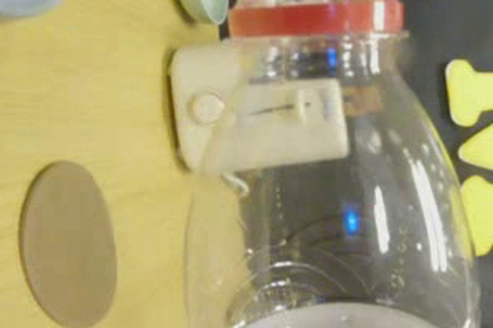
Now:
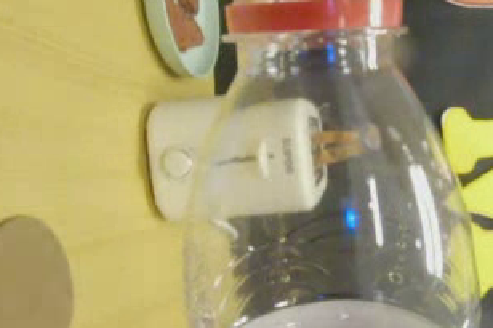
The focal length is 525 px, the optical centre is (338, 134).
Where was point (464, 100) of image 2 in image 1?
[467, 52]
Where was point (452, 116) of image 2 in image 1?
[455, 68]
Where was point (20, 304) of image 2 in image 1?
[65, 266]
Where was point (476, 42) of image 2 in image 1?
out of view
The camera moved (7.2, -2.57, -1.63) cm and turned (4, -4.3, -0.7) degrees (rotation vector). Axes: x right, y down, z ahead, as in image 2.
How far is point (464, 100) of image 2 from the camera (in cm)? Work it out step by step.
Match in image 1: (467, 52)
Lens distortion: too large to triangulate
Depth by eye ≈ 85.7 cm
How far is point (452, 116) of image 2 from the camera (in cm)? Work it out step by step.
Match in image 1: (455, 68)
Lens distortion: too large to triangulate
Depth by eye ≈ 85.3 cm
